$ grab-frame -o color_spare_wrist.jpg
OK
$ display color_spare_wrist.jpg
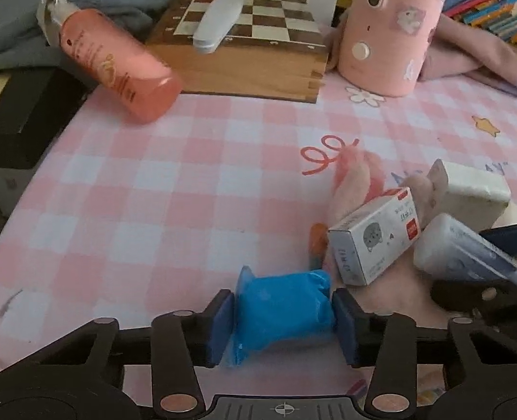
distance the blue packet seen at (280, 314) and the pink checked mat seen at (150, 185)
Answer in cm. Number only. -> 12.9
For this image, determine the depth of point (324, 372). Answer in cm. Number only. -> 15.3
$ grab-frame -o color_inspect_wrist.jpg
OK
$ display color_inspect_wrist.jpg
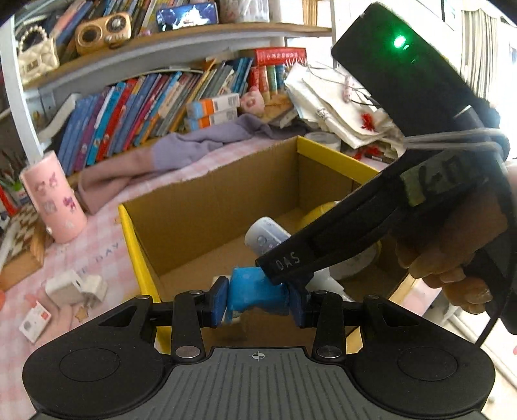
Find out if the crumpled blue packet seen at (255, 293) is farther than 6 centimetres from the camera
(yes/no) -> Yes
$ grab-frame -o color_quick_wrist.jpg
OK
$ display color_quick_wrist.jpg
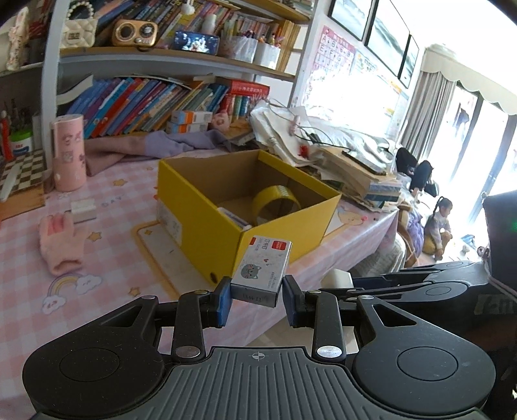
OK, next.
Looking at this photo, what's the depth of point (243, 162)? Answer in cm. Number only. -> 50.3
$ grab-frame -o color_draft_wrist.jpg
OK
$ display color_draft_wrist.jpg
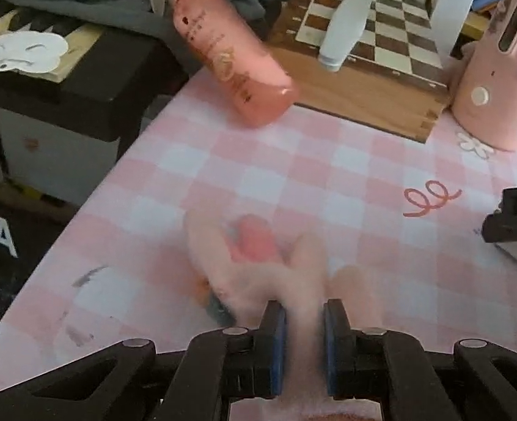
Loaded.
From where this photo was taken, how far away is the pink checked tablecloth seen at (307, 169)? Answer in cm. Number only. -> 30.5
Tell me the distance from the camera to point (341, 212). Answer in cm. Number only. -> 28.3
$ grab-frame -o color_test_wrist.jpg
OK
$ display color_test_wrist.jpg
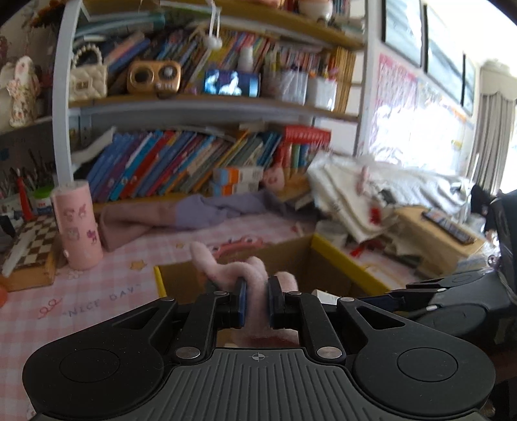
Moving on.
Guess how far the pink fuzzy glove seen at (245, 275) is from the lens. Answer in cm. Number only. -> 12.9
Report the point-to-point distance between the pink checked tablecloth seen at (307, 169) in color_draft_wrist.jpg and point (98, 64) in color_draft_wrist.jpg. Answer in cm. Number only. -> 18.2
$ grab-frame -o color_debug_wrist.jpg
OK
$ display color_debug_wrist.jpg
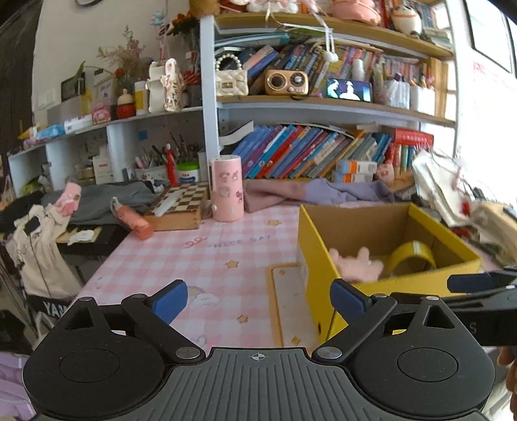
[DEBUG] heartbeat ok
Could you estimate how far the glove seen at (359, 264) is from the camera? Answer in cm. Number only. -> 37.7
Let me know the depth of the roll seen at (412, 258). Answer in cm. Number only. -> 33.6
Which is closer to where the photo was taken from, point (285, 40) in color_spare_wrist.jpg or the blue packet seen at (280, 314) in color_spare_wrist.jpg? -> blue packet seen at (280, 314) in color_spare_wrist.jpg
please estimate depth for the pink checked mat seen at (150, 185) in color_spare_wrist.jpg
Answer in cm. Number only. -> 21.8
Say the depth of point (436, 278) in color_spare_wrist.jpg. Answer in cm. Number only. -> 17.0
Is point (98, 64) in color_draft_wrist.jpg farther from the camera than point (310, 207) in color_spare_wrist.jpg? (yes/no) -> Yes
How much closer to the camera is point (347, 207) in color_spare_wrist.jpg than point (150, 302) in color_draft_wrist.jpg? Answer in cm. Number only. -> 3.6
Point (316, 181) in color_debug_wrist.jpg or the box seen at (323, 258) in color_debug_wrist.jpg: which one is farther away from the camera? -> point (316, 181) in color_debug_wrist.jpg
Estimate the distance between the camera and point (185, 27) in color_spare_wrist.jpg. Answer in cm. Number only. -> 27.0
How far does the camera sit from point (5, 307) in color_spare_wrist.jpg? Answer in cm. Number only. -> 15.2
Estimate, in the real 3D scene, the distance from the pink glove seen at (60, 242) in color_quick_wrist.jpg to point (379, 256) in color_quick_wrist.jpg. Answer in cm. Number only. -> 103.2
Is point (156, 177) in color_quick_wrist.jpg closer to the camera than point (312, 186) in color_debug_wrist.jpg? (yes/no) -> Yes
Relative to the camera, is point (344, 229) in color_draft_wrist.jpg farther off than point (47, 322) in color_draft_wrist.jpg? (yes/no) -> Yes
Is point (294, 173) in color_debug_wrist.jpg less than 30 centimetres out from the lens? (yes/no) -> No
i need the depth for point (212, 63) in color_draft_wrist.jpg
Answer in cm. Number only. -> 31.0
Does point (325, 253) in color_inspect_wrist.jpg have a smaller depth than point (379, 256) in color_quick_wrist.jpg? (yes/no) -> Yes
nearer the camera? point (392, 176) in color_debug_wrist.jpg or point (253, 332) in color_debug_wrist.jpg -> point (253, 332) in color_debug_wrist.jpg
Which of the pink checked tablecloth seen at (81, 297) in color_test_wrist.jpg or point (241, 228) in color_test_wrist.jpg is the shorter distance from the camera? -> pink checked tablecloth seen at (81, 297) in color_test_wrist.jpg
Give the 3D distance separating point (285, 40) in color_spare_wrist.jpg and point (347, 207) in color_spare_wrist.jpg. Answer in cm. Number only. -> 16.7
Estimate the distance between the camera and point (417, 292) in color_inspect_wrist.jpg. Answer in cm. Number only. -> 23.9
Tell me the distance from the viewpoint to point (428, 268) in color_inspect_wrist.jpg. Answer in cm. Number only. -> 9.0
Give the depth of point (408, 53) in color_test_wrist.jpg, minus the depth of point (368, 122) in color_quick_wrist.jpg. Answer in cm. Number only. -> -110.0
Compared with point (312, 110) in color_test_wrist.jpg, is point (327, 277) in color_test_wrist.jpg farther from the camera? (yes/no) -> No
